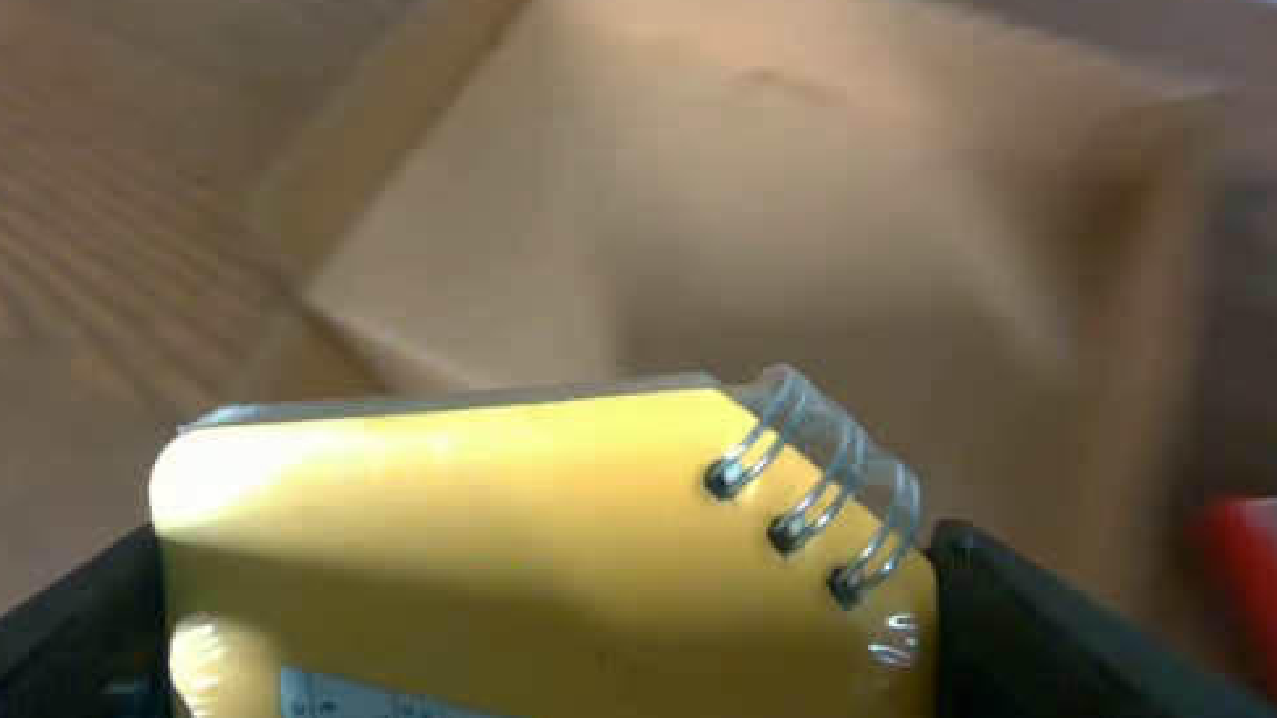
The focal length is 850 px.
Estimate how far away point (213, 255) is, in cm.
36.2
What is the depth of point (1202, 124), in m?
0.324
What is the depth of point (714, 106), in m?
0.255
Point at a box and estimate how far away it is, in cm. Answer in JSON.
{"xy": [685, 155], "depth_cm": 24.7}
